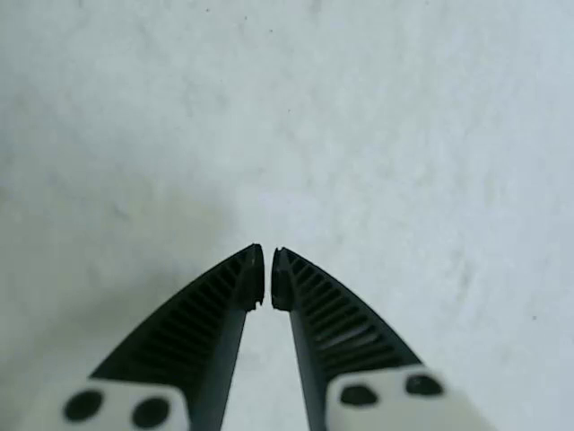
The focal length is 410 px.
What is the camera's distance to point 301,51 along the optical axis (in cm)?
17.2

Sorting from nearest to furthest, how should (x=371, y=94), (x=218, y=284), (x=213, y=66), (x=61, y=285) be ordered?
(x=218, y=284) < (x=61, y=285) < (x=213, y=66) < (x=371, y=94)

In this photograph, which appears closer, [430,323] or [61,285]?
[61,285]

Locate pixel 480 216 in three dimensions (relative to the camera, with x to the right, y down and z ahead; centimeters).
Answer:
(10.2, 0.4, 21.0)

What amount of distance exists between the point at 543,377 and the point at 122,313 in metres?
0.224

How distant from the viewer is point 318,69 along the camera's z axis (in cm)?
17.5

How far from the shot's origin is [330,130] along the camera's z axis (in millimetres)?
176

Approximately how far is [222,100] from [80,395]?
113mm

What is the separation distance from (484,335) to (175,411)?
0.608 feet

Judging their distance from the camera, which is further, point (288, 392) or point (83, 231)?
point (288, 392)

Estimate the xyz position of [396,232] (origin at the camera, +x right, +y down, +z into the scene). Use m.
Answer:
(0.053, 0.010, 0.188)

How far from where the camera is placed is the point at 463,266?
204 mm

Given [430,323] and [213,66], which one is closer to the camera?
[213,66]

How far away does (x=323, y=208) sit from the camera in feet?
0.567

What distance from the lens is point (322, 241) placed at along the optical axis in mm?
172

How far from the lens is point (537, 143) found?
23.0cm

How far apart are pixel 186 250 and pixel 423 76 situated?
139 mm

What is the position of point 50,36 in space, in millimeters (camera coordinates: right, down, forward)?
(-77, -58, 136)

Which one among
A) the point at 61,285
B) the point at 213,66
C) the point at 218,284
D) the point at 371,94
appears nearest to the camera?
the point at 218,284

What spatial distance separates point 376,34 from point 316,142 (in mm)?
61

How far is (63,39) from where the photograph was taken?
137 mm

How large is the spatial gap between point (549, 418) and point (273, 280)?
20.6 centimetres

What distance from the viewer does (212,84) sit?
15.6cm
